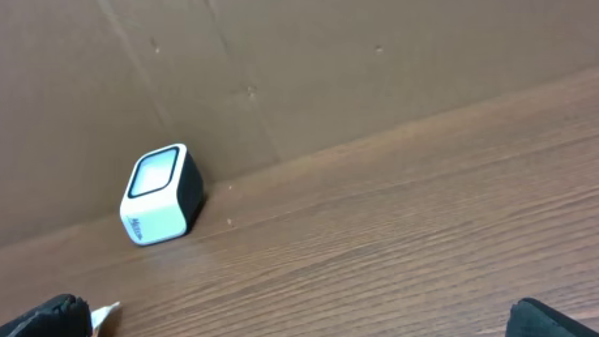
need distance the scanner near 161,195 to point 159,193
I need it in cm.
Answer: 0.4 centimeters.
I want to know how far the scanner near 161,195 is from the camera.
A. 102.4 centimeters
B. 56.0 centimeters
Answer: B
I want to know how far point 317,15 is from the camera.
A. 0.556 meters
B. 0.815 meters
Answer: A
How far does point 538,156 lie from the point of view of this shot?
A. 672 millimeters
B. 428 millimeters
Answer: B
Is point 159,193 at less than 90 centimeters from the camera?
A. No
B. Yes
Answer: B
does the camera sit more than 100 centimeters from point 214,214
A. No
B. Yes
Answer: A
